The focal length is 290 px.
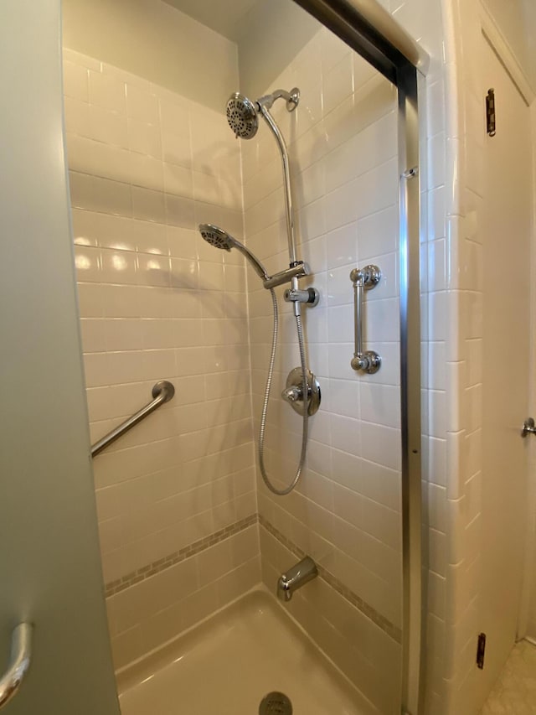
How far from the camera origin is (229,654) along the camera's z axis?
1142 millimetres

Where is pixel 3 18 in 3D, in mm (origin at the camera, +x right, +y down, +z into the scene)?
(-285, -366, 311)

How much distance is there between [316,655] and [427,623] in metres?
0.62

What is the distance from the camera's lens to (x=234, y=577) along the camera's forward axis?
4.23 ft

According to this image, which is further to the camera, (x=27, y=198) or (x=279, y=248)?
(x=279, y=248)

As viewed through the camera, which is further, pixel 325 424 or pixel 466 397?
pixel 325 424

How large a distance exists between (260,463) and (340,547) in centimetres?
38

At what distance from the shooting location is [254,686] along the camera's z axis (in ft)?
3.38

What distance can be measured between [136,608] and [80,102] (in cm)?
174

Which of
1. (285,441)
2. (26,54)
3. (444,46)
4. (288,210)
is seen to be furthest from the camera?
(285,441)

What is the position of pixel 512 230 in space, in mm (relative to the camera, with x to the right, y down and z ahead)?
(730, -381, 862)

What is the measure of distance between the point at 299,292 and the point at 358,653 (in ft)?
3.91

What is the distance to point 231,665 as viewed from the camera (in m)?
1.10

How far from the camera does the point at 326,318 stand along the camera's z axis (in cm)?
93

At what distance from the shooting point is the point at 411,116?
64 cm

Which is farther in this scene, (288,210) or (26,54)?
(288,210)

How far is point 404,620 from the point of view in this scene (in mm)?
717

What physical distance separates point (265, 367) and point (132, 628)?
107 cm

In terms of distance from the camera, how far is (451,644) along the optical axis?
26.7 inches

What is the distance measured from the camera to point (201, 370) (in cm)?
117

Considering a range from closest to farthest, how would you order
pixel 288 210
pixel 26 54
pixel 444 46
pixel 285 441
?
1. pixel 26 54
2. pixel 444 46
3. pixel 288 210
4. pixel 285 441

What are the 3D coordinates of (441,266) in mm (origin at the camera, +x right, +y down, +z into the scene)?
(380, -199, 629)

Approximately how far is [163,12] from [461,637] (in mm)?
2154
